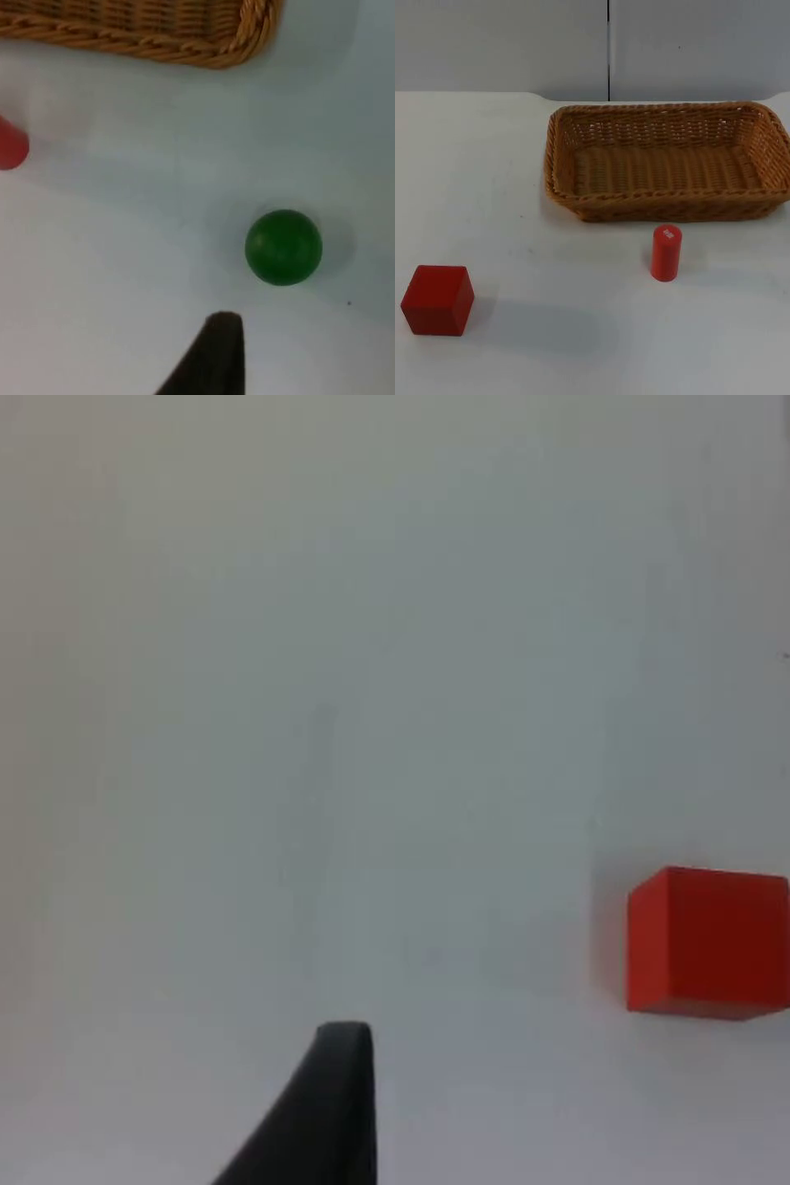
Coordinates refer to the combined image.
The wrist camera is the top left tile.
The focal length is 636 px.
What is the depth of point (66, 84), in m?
0.421
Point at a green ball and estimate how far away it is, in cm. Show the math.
Position in the image: (285, 248)
Opposite edges: (244, 247), (322, 247)
Apparent span = 322 − 244 = 78 px
True span ≈ 4.4 cm
Distance from the camera = focal length × true span / apparent span = 636 × 4.4 / 78 = 35.9 cm
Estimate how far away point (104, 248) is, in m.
0.392
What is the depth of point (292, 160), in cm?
40.2
